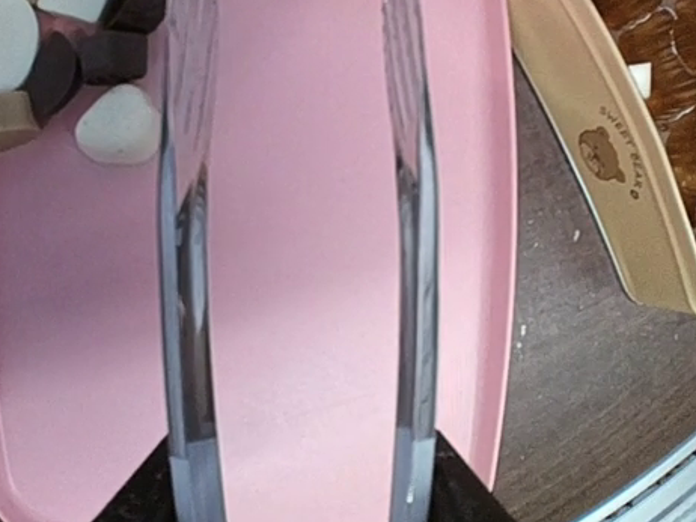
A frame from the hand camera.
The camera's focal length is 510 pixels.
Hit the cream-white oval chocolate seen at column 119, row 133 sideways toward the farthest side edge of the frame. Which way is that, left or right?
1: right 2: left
1
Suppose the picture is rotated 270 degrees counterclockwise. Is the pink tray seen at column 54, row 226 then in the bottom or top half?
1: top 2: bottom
1
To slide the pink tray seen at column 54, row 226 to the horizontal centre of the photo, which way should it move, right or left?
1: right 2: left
1
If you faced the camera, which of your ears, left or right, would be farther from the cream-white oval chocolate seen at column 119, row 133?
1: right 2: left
2
